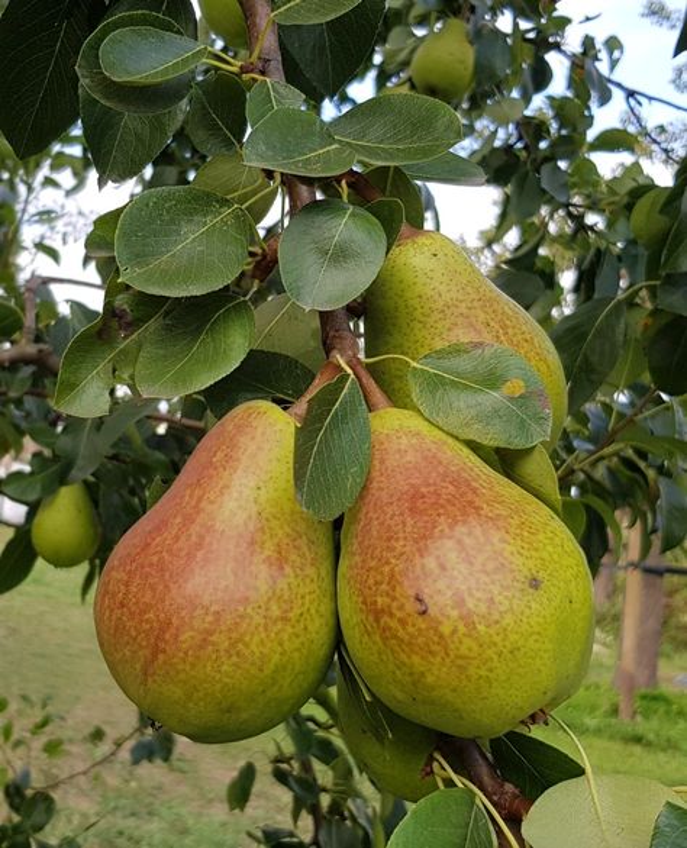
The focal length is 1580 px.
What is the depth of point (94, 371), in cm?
52.7
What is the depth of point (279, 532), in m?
0.475
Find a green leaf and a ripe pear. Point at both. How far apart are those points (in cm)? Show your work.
Green leaf: pixel (332, 448), depth ≈ 46.7 cm
Ripe pear: pixel (222, 589), depth ≈ 45.5 cm
Difference in the image plane ≈ 5.1 cm
Depth difference = 46.7 - 45.5 = 1.2 cm
Distance = √(difference in the image plane² + depth difference²) = √(5.1² + 1.2²) = 5.2 cm
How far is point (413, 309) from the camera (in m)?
0.550
